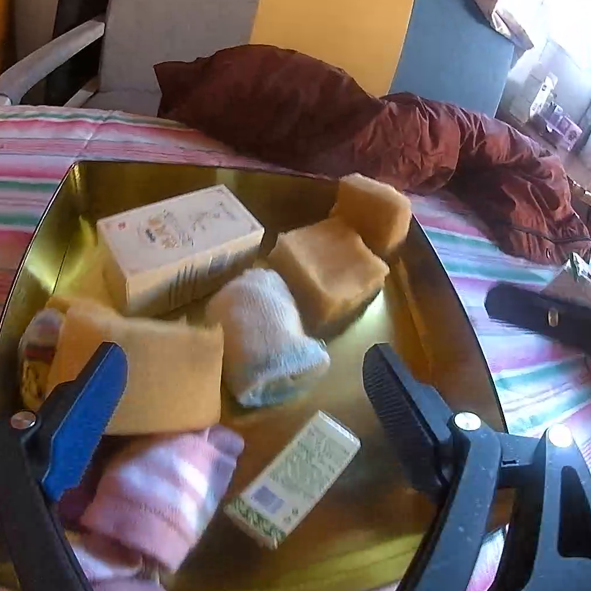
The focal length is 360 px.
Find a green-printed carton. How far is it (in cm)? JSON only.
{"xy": [294, 480], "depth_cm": 14.1}
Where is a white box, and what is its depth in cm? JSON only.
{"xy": [182, 241], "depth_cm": 20.9}
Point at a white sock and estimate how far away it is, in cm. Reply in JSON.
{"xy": [267, 344], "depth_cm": 18.0}
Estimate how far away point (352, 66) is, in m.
0.781
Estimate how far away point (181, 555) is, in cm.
11.0
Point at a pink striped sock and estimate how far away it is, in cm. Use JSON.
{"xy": [158, 500], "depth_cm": 11.5}
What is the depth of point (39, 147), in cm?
33.0
